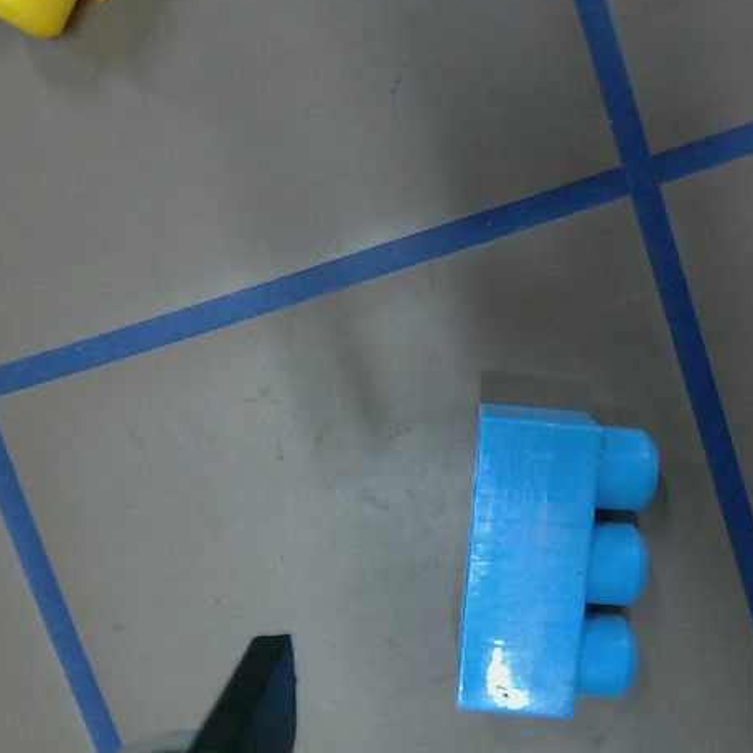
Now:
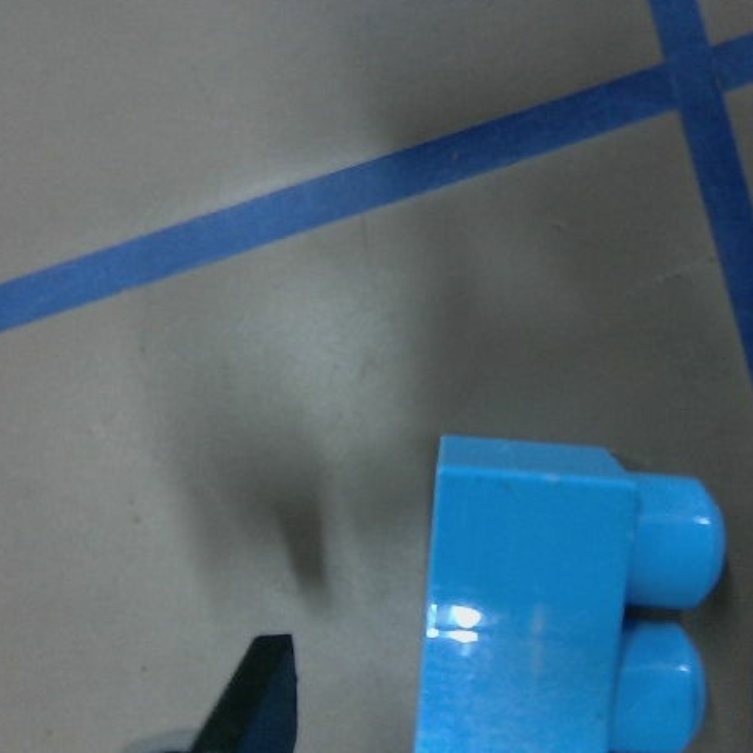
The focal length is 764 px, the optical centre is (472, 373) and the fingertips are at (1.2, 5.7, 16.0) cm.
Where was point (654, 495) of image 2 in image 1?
[615, 437]
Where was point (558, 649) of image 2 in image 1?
[555, 531]
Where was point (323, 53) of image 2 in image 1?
[406, 158]
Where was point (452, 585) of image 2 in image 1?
[489, 492]
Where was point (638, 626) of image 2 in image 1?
[605, 524]
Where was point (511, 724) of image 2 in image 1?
[526, 578]
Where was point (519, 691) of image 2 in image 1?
[531, 557]
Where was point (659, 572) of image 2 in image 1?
[618, 485]
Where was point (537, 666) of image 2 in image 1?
[542, 542]
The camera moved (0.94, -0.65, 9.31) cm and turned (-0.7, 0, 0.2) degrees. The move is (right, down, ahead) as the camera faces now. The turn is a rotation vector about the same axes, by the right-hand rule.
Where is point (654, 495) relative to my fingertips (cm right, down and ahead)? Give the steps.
Same point in image 1: (615, 437)
Lens distortion: small
Without the rotation = (615, 437) rotated by (0.7, 0, -0.2) degrees = (615, 427)
Disparity in y = 427 − 495 = -68 px
Pixels from centre = 427 − 373 = 54 px
Depth = (focal length × move down − pixels from centre × move ahead) / disparity = (764 × (-0.65) − 54 × 9.31) / (-68) = (-496.6 − 502.74) / (-68) = -999.34 / (-68) = 14.7 cm
Right of the camera = (x − centre x) × depth / focal length = (654 − 472) × 14.7 / 764 = 3.5 cm
Down from the camera = (y − centre y) × depth / focal length = (495 − 373) × 14.7 / 764 = 2.3 cm
From the fingertips = (right, down, depth) − fingertips = (3.5, 2.3, 14.7) − (1.2, 5.7, 16.0) = (2.3, -3.4, -1.3) cm
If I closed now, would that point be between the fingertips? no
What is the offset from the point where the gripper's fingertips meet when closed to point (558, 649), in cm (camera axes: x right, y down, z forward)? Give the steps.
Same point in image 1: (555, 531)
Lens distortion: small
Without the rotation = (555, 531) rotated by (0.7, 0, -0.2) degrees = (555, 521)
Disparity in y = 521 − 649 = -128 px
Pixels from centre = 521 − 373 = 148 px
Depth = (focal length × move down − pixels from centre × move ahead) / disparity = (764 × (-0.65) − 148 × 9.31) / (-128) = (-496.6 − 1377.88) / (-128) = -1874.48 / (-128) = 14.6 cm
Right of the camera = (x − centre x) × depth / focal length = (558 − 472) × 14.6 / 764 = 1.6 cm
Down from the camera = (y − centre y) × depth / focal length = (649 − 373) × 14.6 / 764 = 5.3 cm
From the fingertips = (right, down, depth) − fingertips = (1.6, 5.3, 14.6) − (1.2, 5.7, 16.0) = (0.4, -0.4, -1.4) cm
If I closed now, would that point be between the fingertips? yes
